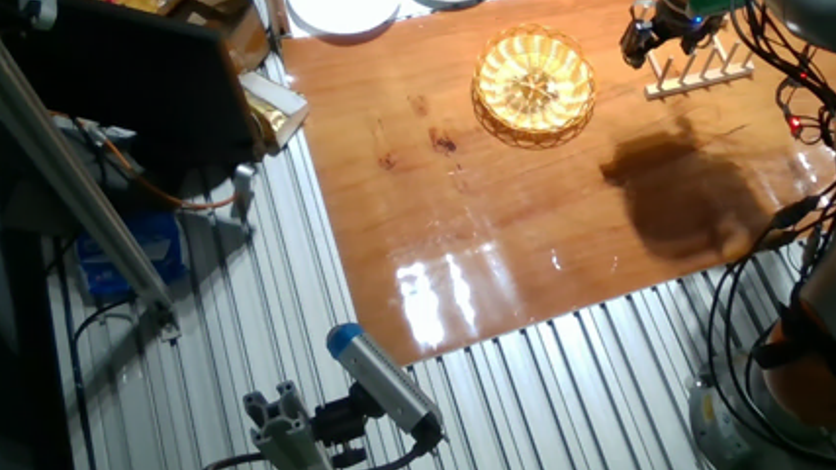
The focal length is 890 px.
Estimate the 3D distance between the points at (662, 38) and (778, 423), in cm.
54.4
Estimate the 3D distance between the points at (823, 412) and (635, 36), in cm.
55.6
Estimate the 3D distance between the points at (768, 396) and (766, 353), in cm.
4.8
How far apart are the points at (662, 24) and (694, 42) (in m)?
0.110
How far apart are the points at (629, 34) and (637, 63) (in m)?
0.070
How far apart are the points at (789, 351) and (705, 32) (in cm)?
52.8
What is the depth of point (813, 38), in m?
0.865
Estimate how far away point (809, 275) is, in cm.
95.6
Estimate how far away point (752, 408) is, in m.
1.162
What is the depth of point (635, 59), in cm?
130.7
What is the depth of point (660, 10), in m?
1.221
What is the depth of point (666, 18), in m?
1.216
